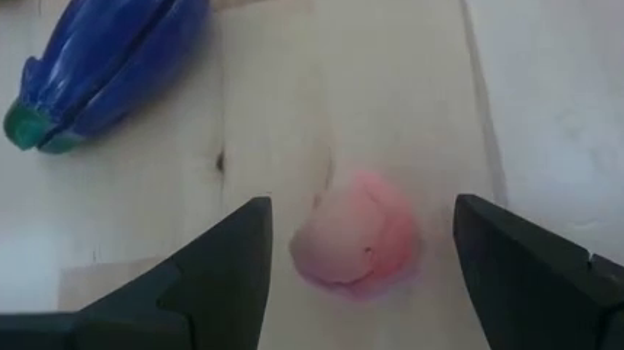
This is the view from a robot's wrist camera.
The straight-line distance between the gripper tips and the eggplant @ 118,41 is 7.9 centimeters.
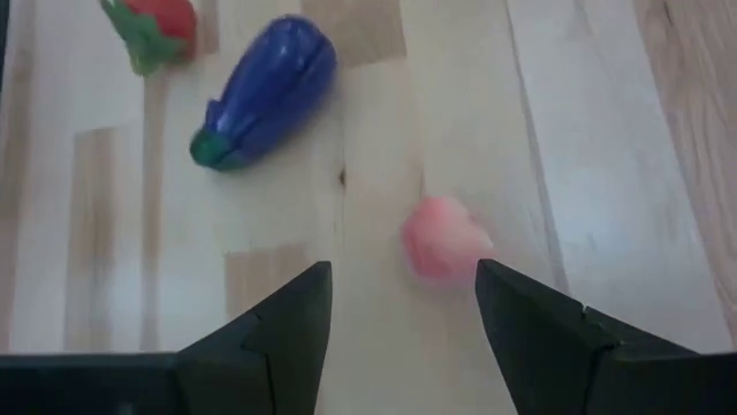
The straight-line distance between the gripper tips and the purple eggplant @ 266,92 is 8.7 centimeters.
